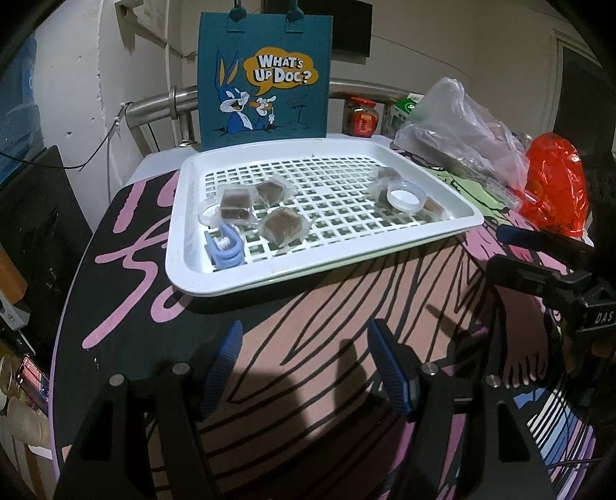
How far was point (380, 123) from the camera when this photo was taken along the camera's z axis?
59.1 cm

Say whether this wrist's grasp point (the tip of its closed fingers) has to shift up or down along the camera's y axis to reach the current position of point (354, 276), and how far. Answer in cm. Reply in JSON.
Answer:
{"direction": "up", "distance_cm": 2.1}

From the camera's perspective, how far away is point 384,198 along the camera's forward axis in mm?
242

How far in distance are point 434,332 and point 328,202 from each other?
166 millimetres

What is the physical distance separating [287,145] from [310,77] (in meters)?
0.196

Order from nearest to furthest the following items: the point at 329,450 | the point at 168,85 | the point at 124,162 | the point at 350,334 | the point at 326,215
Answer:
the point at 329,450 < the point at 350,334 < the point at 326,215 < the point at 124,162 < the point at 168,85

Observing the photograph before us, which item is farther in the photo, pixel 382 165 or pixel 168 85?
pixel 168 85

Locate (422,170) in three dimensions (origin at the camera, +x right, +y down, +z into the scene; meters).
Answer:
(0.168, -0.128, 0.291)

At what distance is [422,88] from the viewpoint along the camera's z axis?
1.495 meters

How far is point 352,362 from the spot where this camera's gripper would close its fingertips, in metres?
0.043

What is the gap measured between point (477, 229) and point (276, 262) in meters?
0.279

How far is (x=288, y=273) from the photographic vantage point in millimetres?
140

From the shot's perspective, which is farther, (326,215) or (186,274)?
(326,215)

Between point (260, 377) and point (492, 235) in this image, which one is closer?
point (260, 377)

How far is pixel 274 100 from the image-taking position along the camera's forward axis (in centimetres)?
38.5

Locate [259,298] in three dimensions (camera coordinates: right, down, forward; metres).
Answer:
(-0.034, 0.028, 0.169)

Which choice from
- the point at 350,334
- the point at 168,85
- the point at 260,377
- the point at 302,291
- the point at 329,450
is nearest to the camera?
the point at 329,450

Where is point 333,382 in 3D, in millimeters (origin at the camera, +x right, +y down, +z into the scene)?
(17, 73, 127)

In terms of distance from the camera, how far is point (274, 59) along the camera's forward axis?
327mm

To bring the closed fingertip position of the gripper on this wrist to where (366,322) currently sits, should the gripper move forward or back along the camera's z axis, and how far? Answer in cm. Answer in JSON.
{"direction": "forward", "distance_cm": 2.8}

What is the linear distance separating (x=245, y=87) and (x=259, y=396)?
1.555 feet

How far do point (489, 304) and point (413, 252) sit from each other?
95mm

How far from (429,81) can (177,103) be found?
2.165 meters

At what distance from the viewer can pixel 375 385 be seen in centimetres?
12.5

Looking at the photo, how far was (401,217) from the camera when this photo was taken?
0.237 m

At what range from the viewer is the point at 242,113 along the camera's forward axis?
1.249 feet

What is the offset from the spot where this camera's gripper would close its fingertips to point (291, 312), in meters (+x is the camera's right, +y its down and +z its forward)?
(-0.010, 0.002, 0.032)
